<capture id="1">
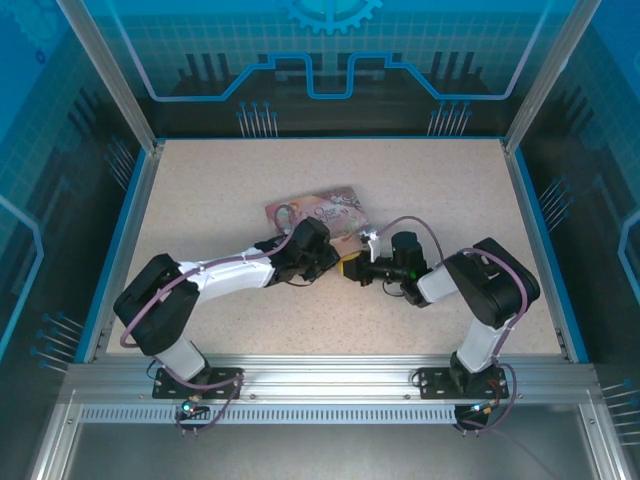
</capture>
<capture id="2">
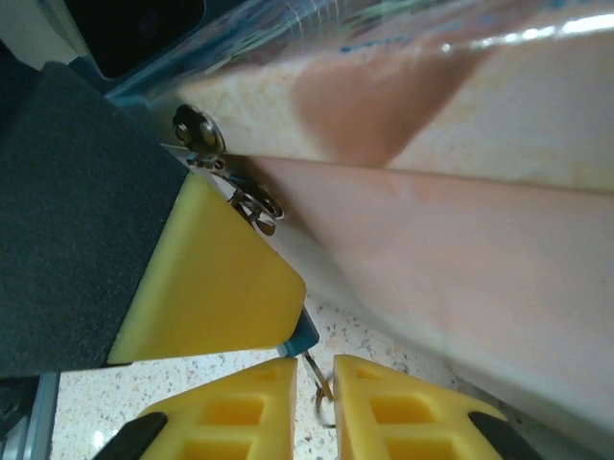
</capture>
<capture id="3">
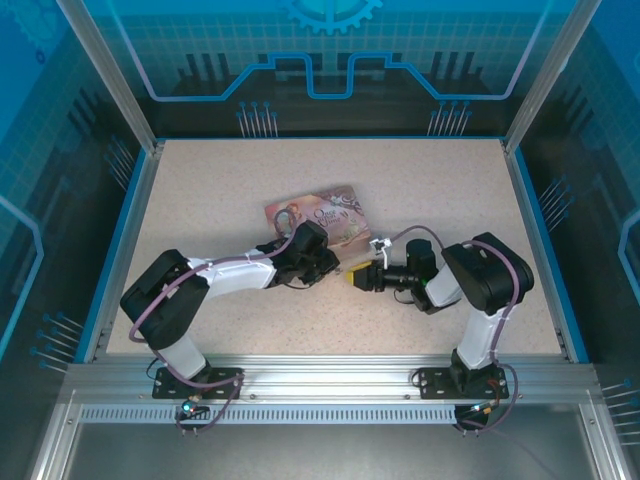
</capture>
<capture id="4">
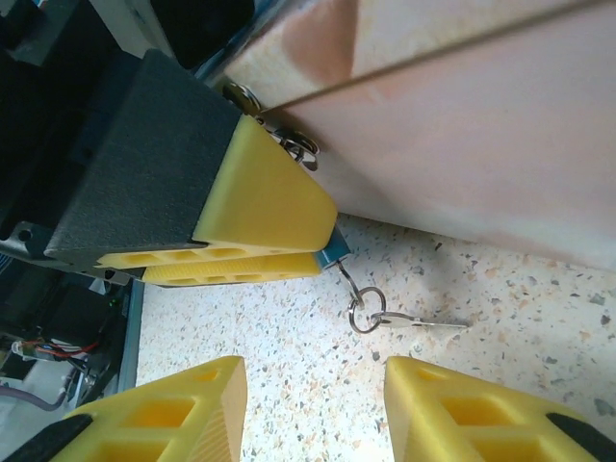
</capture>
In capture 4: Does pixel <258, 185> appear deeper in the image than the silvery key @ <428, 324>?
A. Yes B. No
B.
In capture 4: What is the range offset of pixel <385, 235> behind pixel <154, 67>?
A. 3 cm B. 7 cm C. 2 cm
B.
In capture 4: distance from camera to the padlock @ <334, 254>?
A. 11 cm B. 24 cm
A.
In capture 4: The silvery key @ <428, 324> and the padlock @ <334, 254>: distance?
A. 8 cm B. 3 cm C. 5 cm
C.
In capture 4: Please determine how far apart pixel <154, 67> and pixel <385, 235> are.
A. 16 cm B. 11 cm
B.
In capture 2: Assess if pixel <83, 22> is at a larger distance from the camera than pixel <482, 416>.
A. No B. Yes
B.
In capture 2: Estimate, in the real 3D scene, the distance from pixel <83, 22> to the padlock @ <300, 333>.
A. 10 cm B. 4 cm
A.
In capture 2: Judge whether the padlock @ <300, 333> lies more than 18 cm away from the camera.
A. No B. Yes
A.
